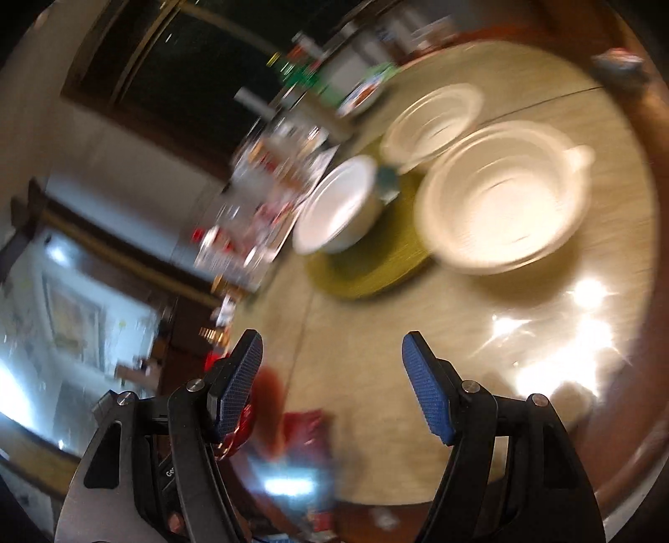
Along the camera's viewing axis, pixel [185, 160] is 138.5 cm out.
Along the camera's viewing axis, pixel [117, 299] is 123.8 cm out.
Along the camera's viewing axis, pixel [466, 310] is 22.1 cm out.
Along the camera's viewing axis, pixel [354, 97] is 62.2 cm out.
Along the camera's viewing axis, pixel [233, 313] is 69.6 cm out.
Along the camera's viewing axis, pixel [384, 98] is 55.5 cm out.
